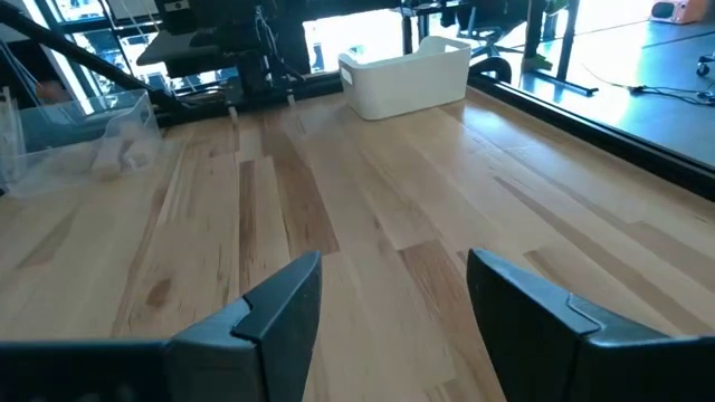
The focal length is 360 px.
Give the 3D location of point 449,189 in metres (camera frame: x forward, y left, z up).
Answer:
(0.383, -0.090, 0.012)

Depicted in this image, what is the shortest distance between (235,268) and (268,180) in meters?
0.153

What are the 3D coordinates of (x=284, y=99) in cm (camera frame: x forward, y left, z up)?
(67.3, 14.9, 18.8)

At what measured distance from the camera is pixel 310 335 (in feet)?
0.294

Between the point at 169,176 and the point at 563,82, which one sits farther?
the point at 563,82

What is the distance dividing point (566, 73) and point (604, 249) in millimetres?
3549

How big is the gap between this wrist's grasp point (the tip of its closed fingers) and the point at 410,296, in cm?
16.9

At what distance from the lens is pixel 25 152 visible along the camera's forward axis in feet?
1.786

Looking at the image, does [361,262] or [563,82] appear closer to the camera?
[361,262]

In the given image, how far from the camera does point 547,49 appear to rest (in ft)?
11.421

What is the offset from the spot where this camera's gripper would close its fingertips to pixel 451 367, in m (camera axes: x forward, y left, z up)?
(0.109, -0.042, -0.082)

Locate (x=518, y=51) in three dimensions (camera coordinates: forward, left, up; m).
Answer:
(3.445, -1.474, 1.427)

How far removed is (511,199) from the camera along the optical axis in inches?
14.01

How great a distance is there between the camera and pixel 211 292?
11.56 inches

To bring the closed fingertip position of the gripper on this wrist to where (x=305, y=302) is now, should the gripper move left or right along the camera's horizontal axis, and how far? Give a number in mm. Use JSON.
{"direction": "left", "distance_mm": 24}

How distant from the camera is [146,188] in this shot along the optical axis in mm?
459

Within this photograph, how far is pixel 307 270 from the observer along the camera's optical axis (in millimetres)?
89

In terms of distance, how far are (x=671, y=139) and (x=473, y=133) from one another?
2.337 meters

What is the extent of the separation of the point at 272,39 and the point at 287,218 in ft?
1.398

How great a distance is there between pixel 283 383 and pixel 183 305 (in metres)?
0.252

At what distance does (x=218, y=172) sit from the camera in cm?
47.4

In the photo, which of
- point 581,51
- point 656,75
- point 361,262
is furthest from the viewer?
point 581,51

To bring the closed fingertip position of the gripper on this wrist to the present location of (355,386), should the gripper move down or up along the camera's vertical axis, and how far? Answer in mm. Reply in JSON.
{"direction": "down", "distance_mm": 92}

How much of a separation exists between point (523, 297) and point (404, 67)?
1.651 feet

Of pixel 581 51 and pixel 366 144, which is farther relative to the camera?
pixel 581 51

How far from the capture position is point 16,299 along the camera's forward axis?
0.309m

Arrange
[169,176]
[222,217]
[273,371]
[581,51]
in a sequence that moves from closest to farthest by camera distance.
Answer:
[273,371]
[222,217]
[169,176]
[581,51]
